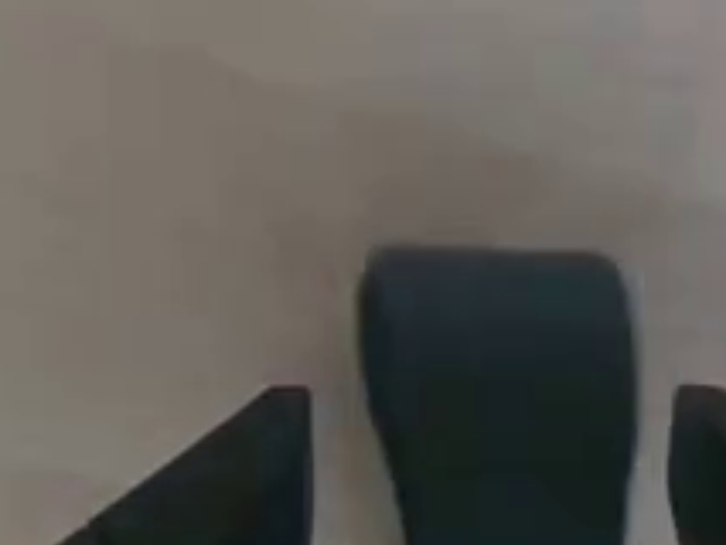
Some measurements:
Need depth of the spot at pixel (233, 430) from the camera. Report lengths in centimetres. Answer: 9.2
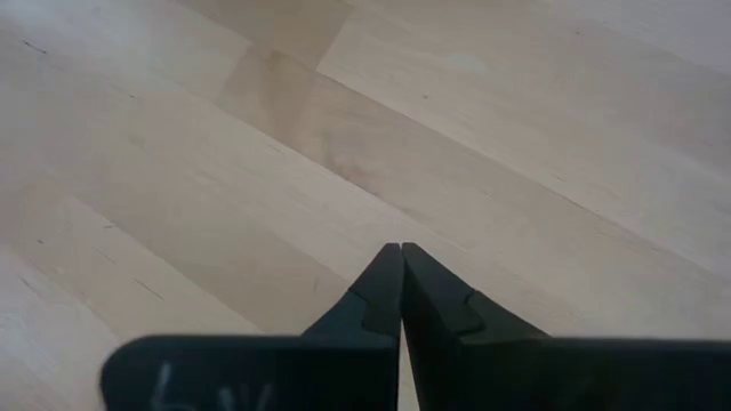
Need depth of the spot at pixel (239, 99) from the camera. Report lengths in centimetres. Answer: 22.6
